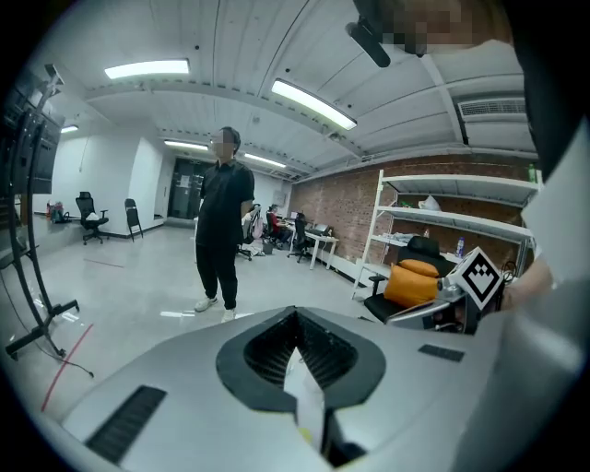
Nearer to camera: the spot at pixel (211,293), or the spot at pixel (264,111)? spot at pixel (211,293)
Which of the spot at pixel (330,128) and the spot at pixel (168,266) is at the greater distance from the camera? spot at pixel (330,128)
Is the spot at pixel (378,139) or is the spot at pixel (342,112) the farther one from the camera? spot at pixel (378,139)
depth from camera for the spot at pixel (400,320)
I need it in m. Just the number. 0.16
